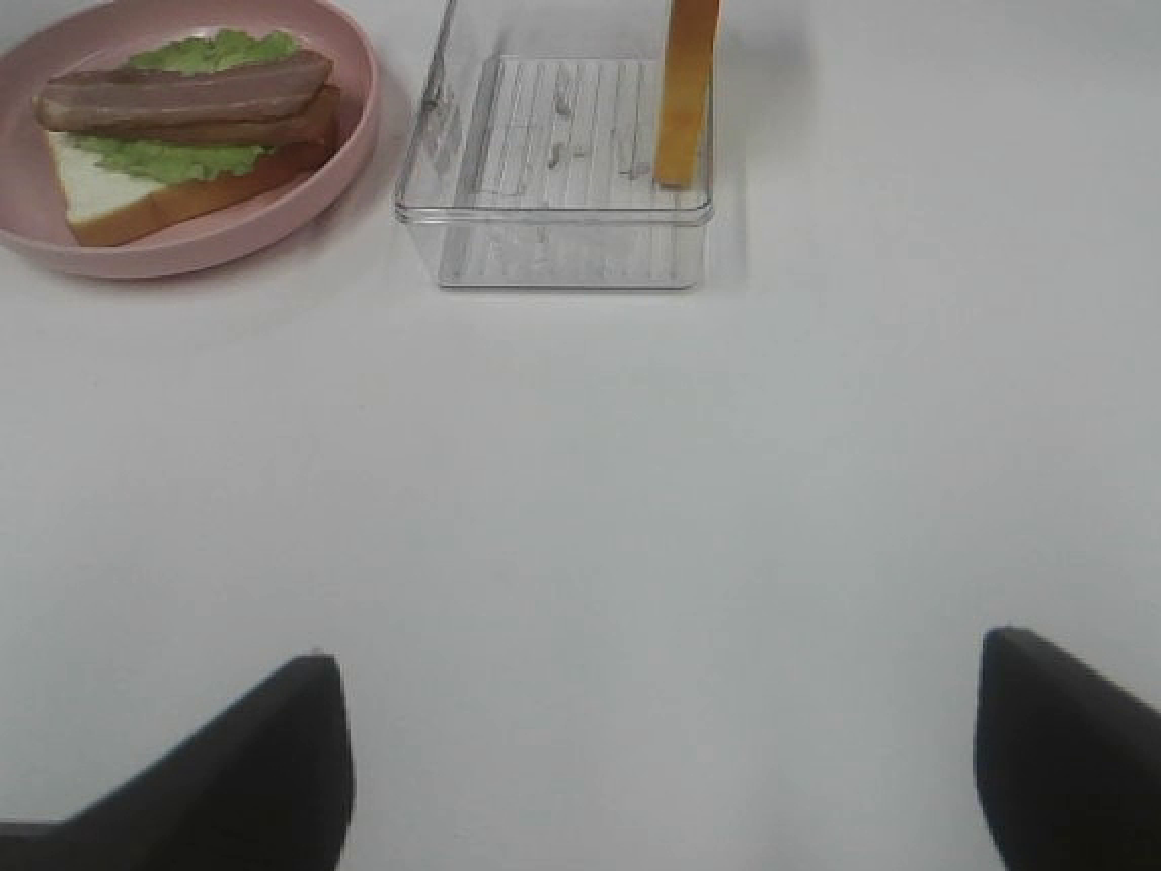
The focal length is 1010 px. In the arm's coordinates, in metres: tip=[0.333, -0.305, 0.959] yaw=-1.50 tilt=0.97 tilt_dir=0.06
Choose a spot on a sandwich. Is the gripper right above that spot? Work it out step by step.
Sandwich: at (205, 122)
Going straight down, the gripper lands: below the picture
Offset right in the picture ≈ -0.189 m
Offset up in the picture ≈ 0.342 m
Picture right, in the arm's axes = (cos(yaw), sin(yaw)) = (cos(-1.50), sin(-1.50)) = (0.071, -0.997)
Picture up, in the arm's axes = (-sin(yaw), cos(yaw)) = (0.997, 0.071)
Move = offset right × picture right + offset up × picture up = -0.189 × (0.071, -0.997) + 0.342 × (0.997, 0.071) = (0.328, 0.213) m
Target = tip + move = (0.333, -0.305) + (0.328, 0.213) = (0.661, -0.092) m
Distance to move = √(0.328² + 0.213²) = 0.391 m
Lined up (within 0.02 m)? 0.391 ≥ 0.02, so no
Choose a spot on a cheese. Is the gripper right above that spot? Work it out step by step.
Cheese: at (695, 45)
Going straight down, the gripper lands: below the picture
Offset right in the picture ≈ 0.028 m
Offset up in the picture ≈ 0.334 m
Picture right, in the arm's axes = (cos(yaw), sin(yaw)) = (cos(-1.50), sin(-1.50)) = (0.071, -0.997)
Picture up, in the arm's axes = (-sin(yaw), cos(yaw)) = (0.997, 0.071)
Move = offset right × picture right + offset up × picture up = 0.028 × (0.071, -0.997) + 0.334 × (0.997, 0.071) = (0.335, -0.004) m
Target = tip + move = (0.333, -0.305) + (0.335, -0.004) = (0.668, -0.309) m
Distance to move = √(0.335² + (-0.004)²) = 0.335 m
Lined up (within 0.02 m)? 0.335 ≥ 0.02, so no
